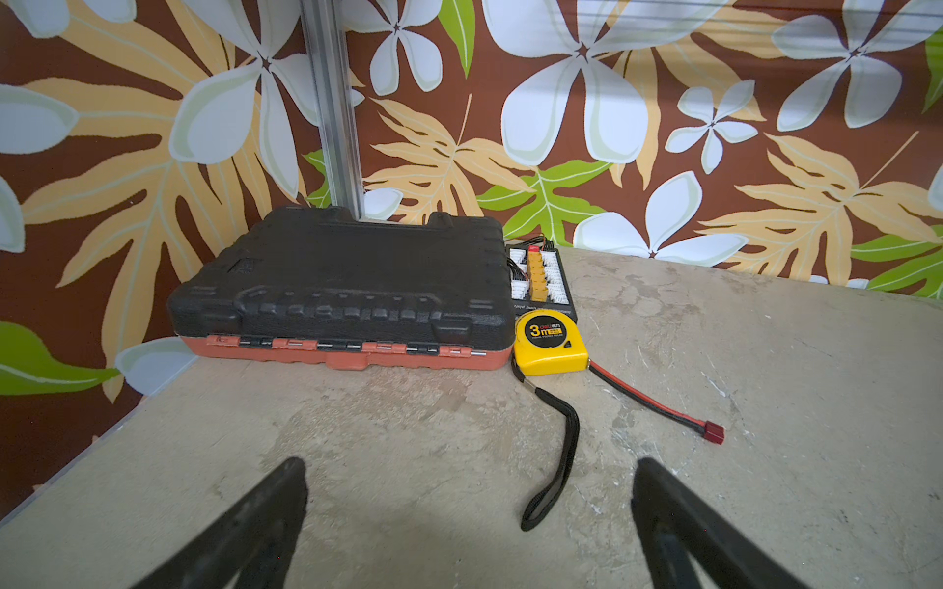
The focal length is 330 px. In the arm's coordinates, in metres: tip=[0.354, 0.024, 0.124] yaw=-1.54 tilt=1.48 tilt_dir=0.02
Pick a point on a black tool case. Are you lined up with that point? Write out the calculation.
Black tool case: pixel (342, 285)
Going straight down, the gripper lands: below the image
Error right in the image ≈ -0.096 m
Error up in the image ≈ 0.176 m
Image right, in the arm's axes = (cos(yaw), sin(yaw)) = (cos(-1.54), sin(-1.54)) = (0.031, -1.000)
Image up, in the arm's axes = (-sin(yaw), cos(yaw)) = (1.000, 0.031)
Move = error right × image right + error up × image up = -0.096 × (0.031, -1.000) + 0.176 × (1.000, 0.031) = (0.173, 0.101) m
New position = tip + move = (0.354, 0.024) + (0.173, 0.101) = (0.527, 0.125) m
Length of the move = √(0.173² + 0.101²) = 0.200 m
Lined up (within 0.02 m)? 0.200 ≥ 0.02, so no
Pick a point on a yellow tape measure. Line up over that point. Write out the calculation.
Yellow tape measure: pixel (548, 344)
Going straight down, the gripper lands: below the image
Error right in the image ≈ 0.074 m
Error up in the image ≈ 0.156 m
Image right, in the arm's axes = (cos(yaw), sin(yaw)) = (cos(-1.54), sin(-1.54)) = (0.031, -1.000)
Image up, in the arm's axes = (-sin(yaw), cos(yaw)) = (1.000, 0.031)
Move = error right × image right + error up × image up = 0.074 × (0.031, -1.000) + 0.156 × (1.000, 0.031) = (0.158, -0.069) m
New position = tip + move = (0.354, 0.024) + (0.158, -0.069) = (0.512, -0.045) m
Length of the move = √(0.158² + (-0.069)²) = 0.172 m
Lined up already (within 0.02 m)? 0.172 ≥ 0.02, so no
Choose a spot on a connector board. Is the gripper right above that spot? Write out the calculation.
Connector board: pixel (540, 278)
Going straight down, the gripper lands: below the image
Error right in the image ≈ 0.087 m
Error up in the image ≈ 0.255 m
Image right, in the arm's axes = (cos(yaw), sin(yaw)) = (cos(-1.54), sin(-1.54)) = (0.031, -1.000)
Image up, in the arm's axes = (-sin(yaw), cos(yaw)) = (1.000, 0.031)
Move = error right × image right + error up × image up = 0.087 × (0.031, -1.000) + 0.255 × (1.000, 0.031) = (0.258, -0.079) m
New position = tip + move = (0.354, 0.024) + (0.258, -0.079) = (0.612, -0.055) m
Length of the move = √(0.258² + (-0.079)²) = 0.270 m
Lined up (within 0.02 m)? 0.270 ≥ 0.02, so no
